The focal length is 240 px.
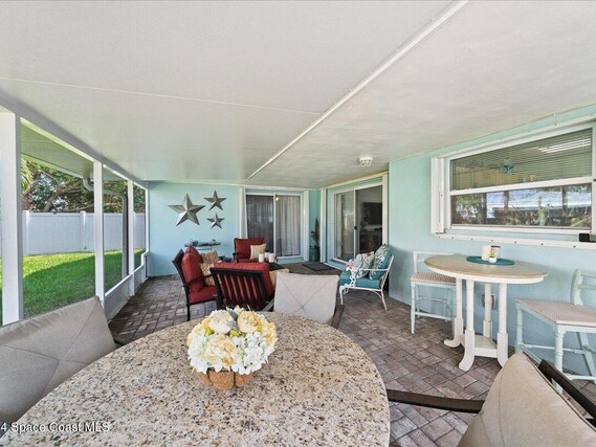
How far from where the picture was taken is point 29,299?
9.14 ft

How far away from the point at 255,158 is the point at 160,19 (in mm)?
2592

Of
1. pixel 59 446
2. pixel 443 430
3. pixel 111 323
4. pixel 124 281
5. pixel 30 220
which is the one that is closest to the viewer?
pixel 59 446

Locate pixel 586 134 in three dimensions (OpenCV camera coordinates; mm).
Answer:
(2616, -808, 2129)

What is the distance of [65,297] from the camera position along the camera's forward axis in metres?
3.58

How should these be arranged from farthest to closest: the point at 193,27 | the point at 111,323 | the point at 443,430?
the point at 111,323, the point at 443,430, the point at 193,27

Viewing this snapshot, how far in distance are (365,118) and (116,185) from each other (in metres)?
4.73

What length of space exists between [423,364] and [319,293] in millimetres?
1340

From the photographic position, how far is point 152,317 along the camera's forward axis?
11.6ft

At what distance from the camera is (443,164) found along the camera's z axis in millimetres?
3274

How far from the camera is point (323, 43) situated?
4.01 feet

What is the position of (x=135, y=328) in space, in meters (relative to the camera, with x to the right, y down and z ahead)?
(-2.10, 1.36, 3.19)

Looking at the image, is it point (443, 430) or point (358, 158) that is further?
point (358, 158)

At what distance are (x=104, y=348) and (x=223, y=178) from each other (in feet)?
15.1

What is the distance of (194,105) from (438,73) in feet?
5.73

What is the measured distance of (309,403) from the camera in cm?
87

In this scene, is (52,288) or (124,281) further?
(124,281)

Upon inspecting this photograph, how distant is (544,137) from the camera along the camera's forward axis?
7.76ft

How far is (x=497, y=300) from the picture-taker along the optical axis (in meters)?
2.75

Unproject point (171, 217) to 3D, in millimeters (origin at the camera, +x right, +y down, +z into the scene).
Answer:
(-3128, -159, 6064)

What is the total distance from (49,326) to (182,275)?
2.05m

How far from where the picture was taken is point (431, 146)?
3166 mm

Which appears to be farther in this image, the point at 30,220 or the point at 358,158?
the point at 358,158
